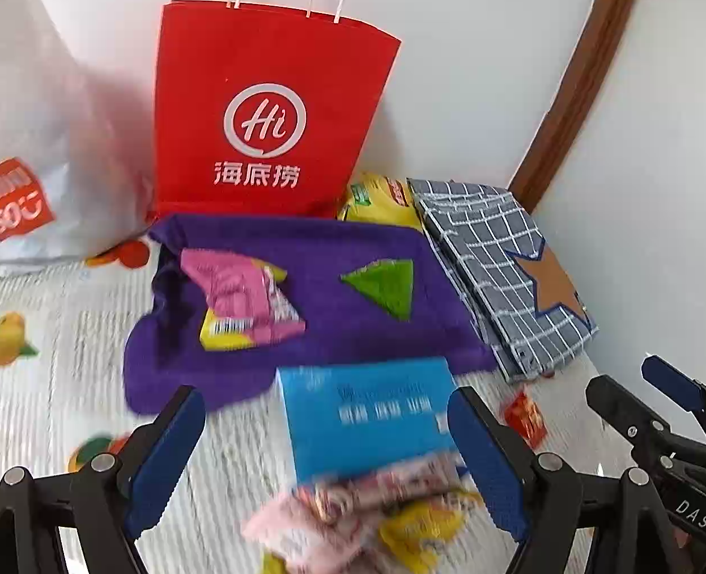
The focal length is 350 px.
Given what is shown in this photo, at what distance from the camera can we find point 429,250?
1.503 feet

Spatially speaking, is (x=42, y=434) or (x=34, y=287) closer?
(x=42, y=434)

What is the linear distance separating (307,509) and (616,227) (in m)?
0.679

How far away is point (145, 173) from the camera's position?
1.233ft

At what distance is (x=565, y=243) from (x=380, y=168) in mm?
424

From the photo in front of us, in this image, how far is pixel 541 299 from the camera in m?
0.496

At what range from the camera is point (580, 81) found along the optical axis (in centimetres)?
48.8

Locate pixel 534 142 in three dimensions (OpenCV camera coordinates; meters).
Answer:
(0.392, -0.308, 0.627)

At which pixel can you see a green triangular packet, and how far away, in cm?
(383,287), 38.1 cm

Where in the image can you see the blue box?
[366,413]

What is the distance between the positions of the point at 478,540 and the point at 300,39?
1.590ft

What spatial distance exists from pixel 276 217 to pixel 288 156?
3.08 inches

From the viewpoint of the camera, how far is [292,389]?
23.9 centimetres

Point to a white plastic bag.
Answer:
(9, 146)

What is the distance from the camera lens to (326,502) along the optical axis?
0.222m

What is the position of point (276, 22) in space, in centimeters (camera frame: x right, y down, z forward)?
(-6.2, -23.5, 23.8)

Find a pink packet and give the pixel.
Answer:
(242, 299)

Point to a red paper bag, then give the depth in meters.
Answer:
(269, 106), 0.305 meters

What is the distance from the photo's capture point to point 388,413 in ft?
0.816

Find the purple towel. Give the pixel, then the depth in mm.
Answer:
(332, 345), 345 mm

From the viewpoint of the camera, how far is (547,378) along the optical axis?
417 mm

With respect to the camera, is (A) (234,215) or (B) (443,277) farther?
(B) (443,277)
